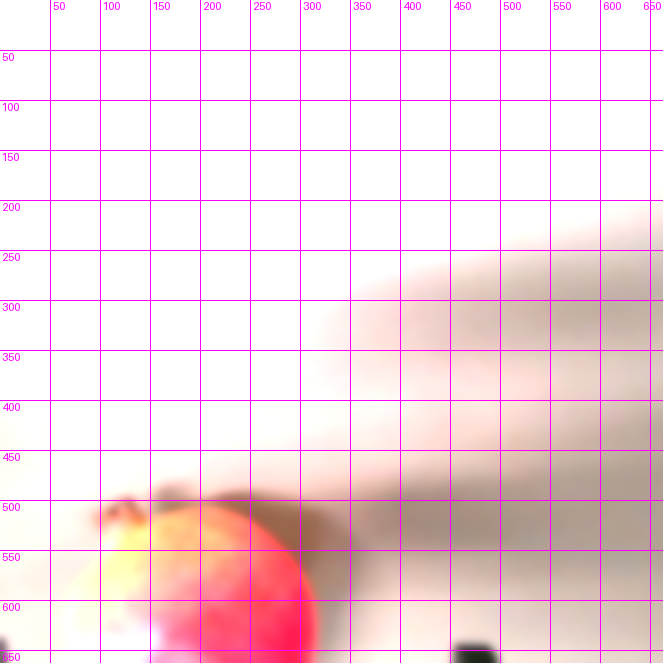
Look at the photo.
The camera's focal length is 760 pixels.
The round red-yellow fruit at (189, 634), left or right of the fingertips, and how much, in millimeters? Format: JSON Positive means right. {"right_mm": -16}
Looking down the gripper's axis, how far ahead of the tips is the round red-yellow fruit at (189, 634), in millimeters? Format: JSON {"value_mm": 47}
